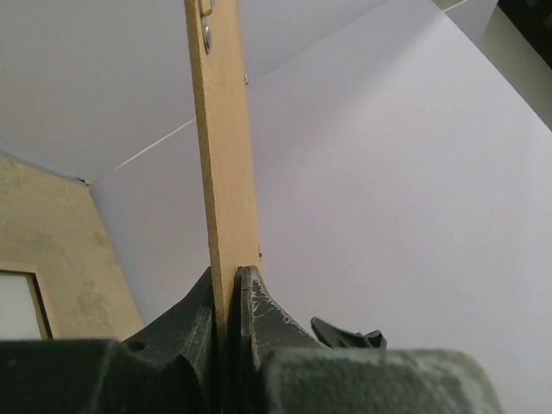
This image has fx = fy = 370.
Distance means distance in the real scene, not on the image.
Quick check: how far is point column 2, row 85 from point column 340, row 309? 28.4 in
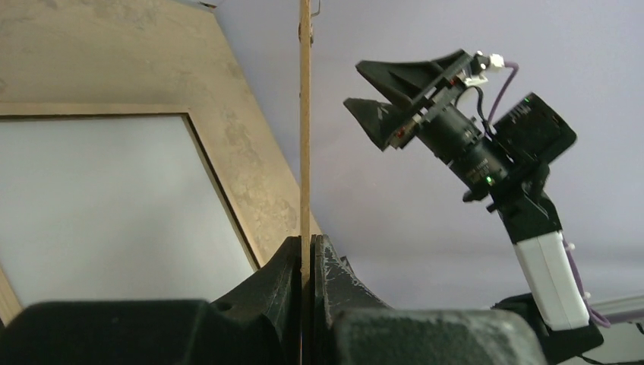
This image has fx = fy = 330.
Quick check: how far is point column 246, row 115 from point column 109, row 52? 11.9 in
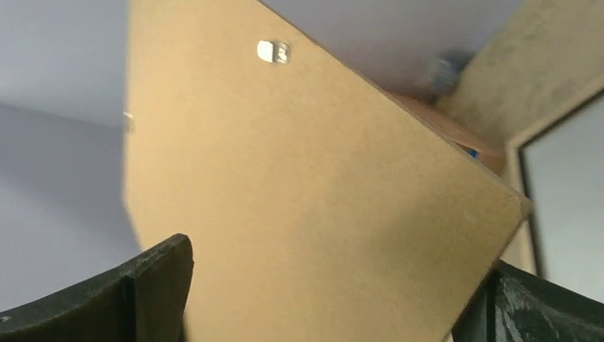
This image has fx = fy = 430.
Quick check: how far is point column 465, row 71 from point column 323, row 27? 9.8 in
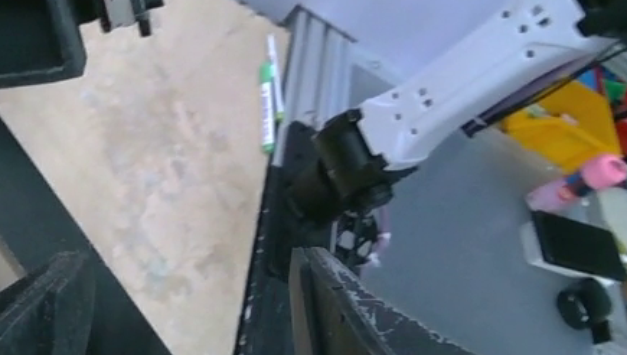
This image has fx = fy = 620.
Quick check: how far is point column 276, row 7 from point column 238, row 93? 7.6 in
